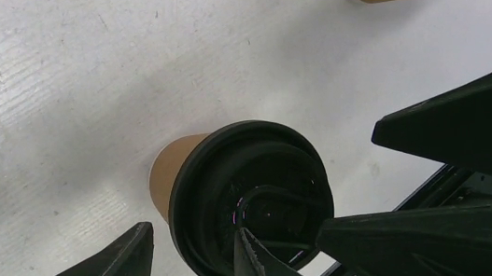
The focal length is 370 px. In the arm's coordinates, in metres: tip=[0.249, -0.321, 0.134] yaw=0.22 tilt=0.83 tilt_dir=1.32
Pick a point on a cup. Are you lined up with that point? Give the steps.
Cup: at (253, 175)
Spot straight below the gripper: (171, 220)
Offset right in the image ≈ 0.035 m
Offset up in the image ≈ 0.021 m
Image right, in the arm's axes = (cos(yaw), sin(yaw)) = (cos(0.22), sin(0.22)) = (0.976, 0.218)
Image up, in the arm's axes = (-sin(yaw), cos(yaw)) = (-0.218, 0.976)
Move = offset right · image right + offset up · image up = 0.035 · (0.976, 0.218) + 0.021 · (-0.218, 0.976) = (0.030, 0.028) m
New position = tip + move = (0.249, -0.321) + (0.030, 0.028) = (0.279, -0.293) m
Length of the move = √(0.030² + 0.028²) = 0.041 m
Lined up (within 0.02 m)? 0.041 ≥ 0.02, so no
